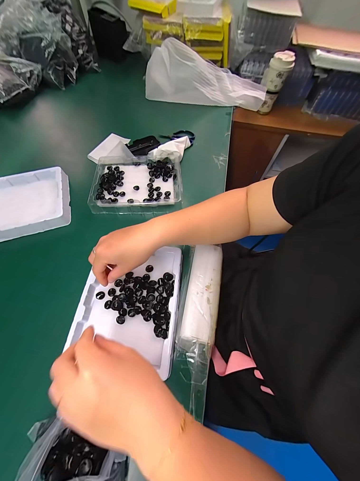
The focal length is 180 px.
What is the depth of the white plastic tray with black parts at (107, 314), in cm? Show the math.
Edges: (178, 247), (145, 358)
True span ~ 21.4 cm
Apparent span = sqrt((178 - 145)**2 + (358 - 247)**2) = 116 px
Depth = focal length * true span / apparent span = 180 * 21.4 / 116 = 33.2 cm
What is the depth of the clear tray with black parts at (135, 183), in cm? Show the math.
Edges: (91, 185), (182, 189)
True span ~ 23.6 cm
Apparent span = sqrt((182 - 91)**2 + (189 - 185)**2) = 91 px
Depth = focal length * true span / apparent span = 180 * 23.6 / 91 = 46.7 cm
